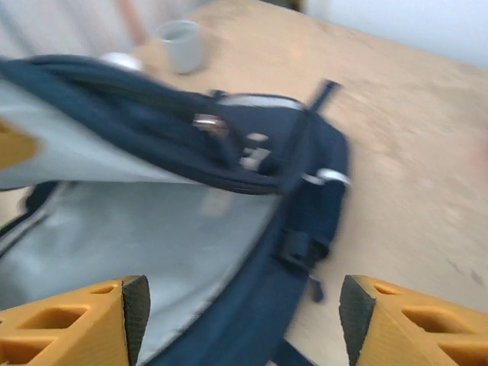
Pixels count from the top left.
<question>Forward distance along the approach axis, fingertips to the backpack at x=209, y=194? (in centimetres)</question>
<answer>26.9 cm.</answer>
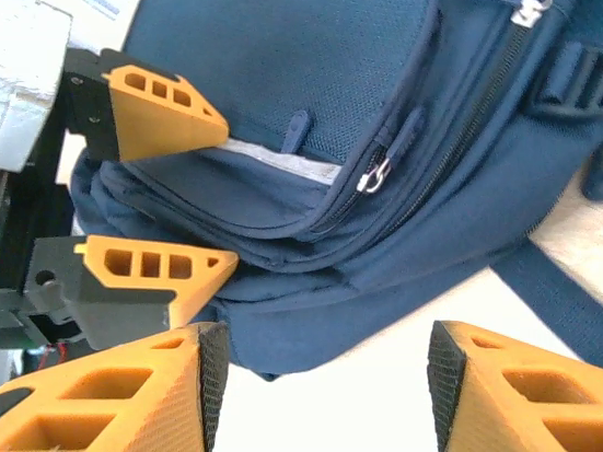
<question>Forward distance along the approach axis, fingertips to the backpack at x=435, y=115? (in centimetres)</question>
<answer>10.0 cm.</answer>
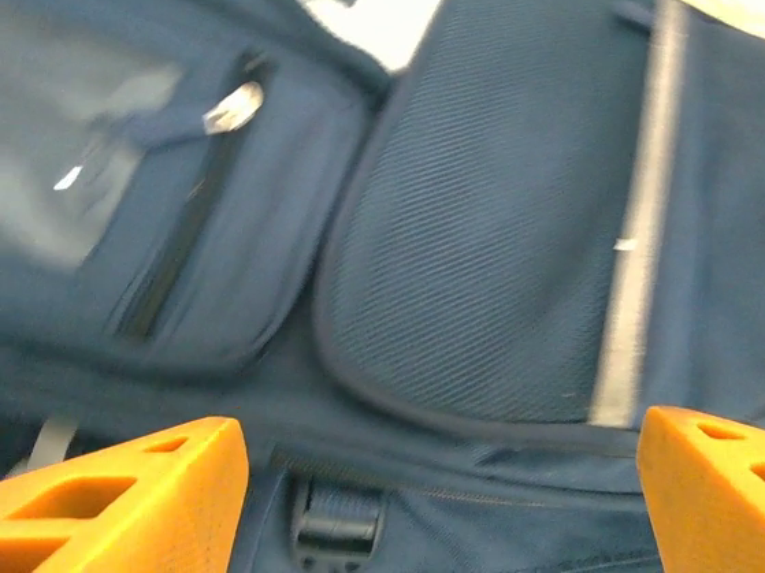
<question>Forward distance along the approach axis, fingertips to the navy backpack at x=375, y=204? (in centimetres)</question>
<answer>9.8 cm.</answer>
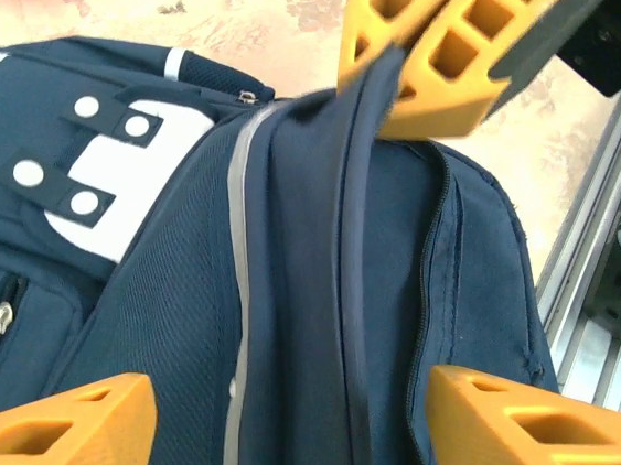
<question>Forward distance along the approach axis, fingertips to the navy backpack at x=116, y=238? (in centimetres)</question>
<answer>12.9 cm.</answer>
